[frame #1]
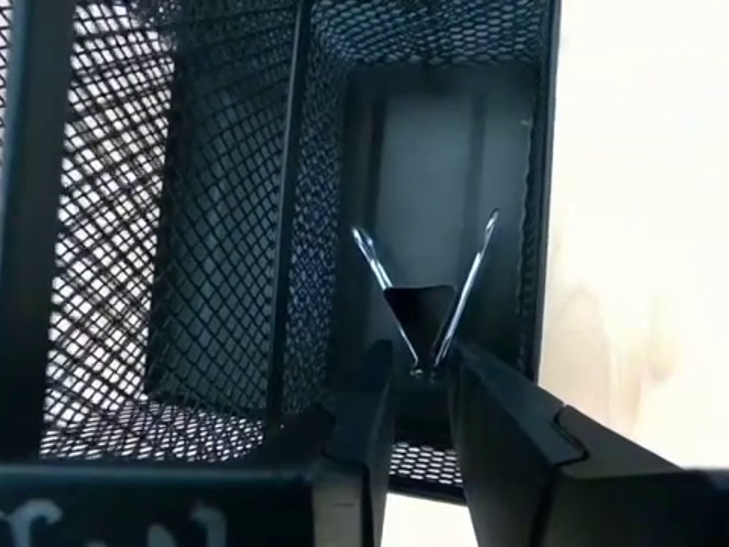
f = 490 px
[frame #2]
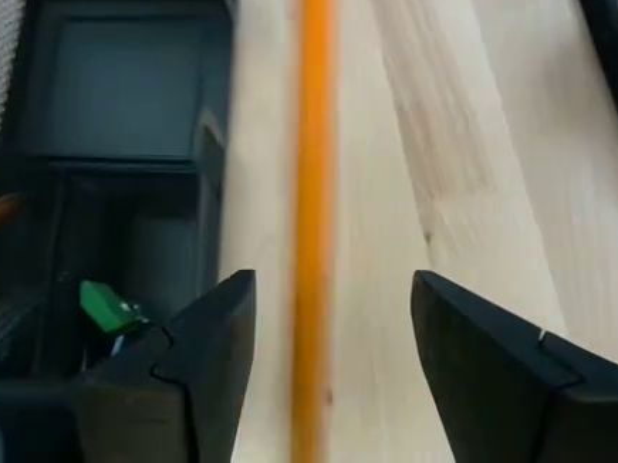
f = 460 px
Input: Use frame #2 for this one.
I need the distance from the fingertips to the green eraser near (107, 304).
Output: approx. 10.0 cm
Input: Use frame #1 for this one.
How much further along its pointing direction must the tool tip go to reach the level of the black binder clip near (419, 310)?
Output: approx. 2.5 cm
